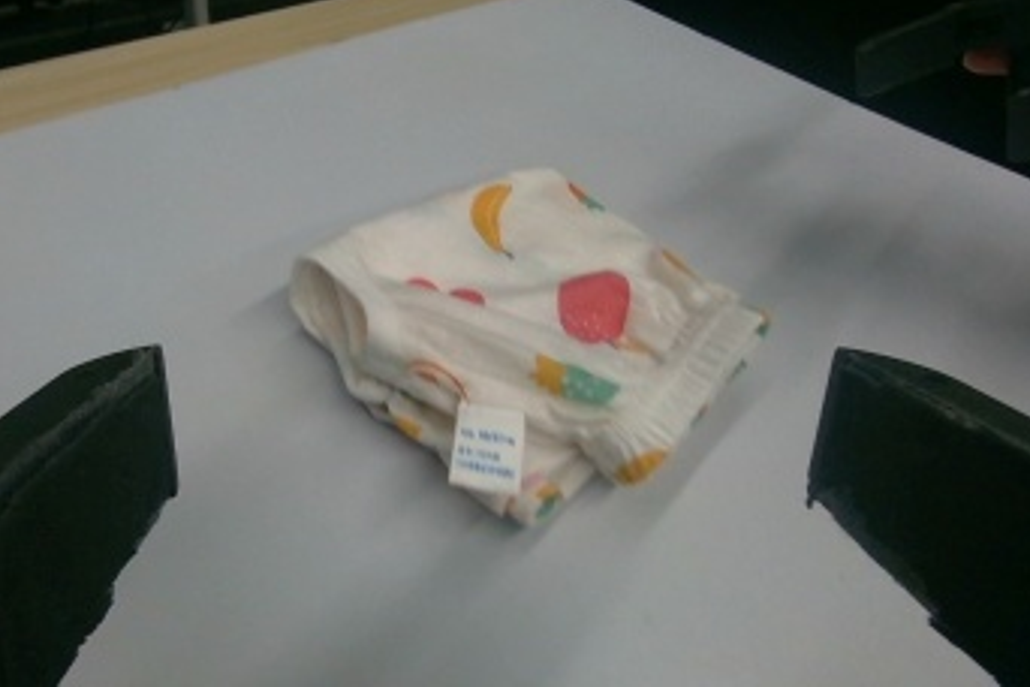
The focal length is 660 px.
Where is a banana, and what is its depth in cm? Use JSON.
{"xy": [492, 197], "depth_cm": 29.3}
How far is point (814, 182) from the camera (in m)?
0.39
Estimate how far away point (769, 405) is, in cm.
25.5
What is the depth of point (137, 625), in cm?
16.9
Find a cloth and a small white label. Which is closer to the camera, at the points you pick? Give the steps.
Cloth: pixel (444, 311), depth ≈ 21.7 cm
Small white label: pixel (489, 426), depth ≈ 19.5 cm
Compare the depths: 19.5 < 21.7
Answer: small white label
